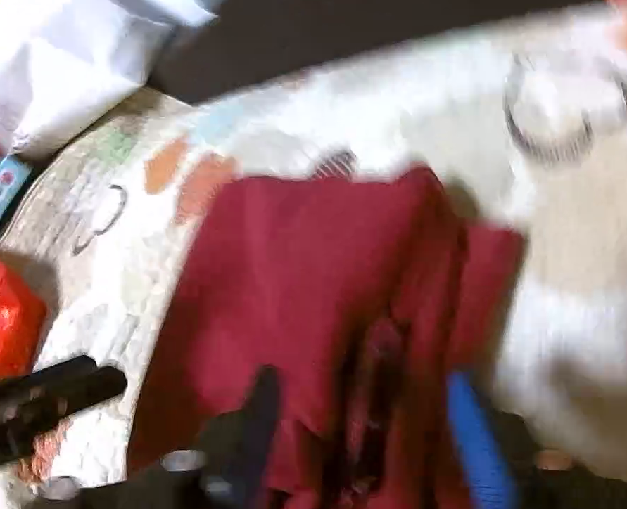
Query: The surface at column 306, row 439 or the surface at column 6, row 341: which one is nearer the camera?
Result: The surface at column 306, row 439.
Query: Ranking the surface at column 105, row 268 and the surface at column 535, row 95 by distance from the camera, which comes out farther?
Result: The surface at column 105, row 268.
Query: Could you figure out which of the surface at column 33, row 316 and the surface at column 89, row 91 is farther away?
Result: The surface at column 89, row 91.
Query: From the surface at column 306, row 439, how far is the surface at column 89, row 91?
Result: 657 millimeters.
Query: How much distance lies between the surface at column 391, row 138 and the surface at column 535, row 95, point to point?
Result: 117 millimeters.
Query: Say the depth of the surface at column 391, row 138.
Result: 327 millimeters.
